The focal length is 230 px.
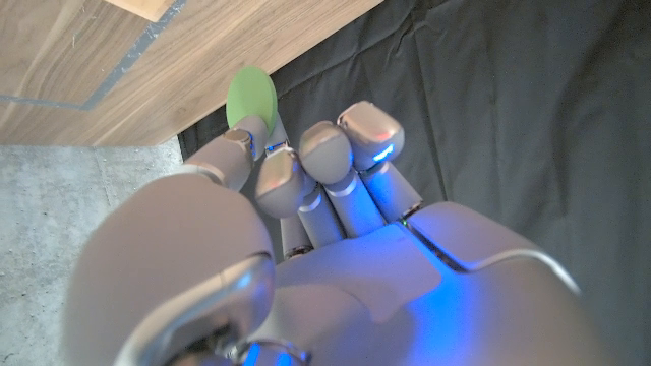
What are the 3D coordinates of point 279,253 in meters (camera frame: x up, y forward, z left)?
(-0.189, 0.717, 0.130)

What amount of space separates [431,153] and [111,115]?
70.7 centimetres

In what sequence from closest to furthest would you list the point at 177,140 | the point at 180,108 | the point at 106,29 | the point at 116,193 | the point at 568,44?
the point at 106,29 → the point at 568,44 → the point at 180,108 → the point at 116,193 → the point at 177,140

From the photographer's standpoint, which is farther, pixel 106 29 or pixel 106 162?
pixel 106 162

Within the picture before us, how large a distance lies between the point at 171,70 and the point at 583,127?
742 mm

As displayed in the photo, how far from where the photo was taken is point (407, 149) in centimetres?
49.9

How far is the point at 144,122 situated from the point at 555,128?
34.98 inches

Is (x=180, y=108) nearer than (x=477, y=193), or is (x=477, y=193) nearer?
(x=477, y=193)

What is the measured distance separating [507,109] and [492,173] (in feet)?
0.365

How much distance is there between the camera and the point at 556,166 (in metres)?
0.409

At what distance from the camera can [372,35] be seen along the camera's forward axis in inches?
18.88

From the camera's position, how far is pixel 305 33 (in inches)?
17.90

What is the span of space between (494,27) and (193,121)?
0.741m

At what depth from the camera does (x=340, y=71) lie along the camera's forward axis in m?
0.522

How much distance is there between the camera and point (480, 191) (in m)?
0.462

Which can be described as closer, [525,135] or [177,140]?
[525,135]

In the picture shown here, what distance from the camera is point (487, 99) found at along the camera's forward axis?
427 mm

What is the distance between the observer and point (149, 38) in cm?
34.5

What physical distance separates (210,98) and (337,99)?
1.063ft

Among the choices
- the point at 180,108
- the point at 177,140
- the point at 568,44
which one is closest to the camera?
the point at 568,44

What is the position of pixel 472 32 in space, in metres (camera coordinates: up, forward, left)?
(0.265, 0.415, -0.279)

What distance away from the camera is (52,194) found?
0.543 m

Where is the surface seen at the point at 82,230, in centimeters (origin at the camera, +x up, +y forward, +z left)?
(-9.7, 57.6, 60.4)
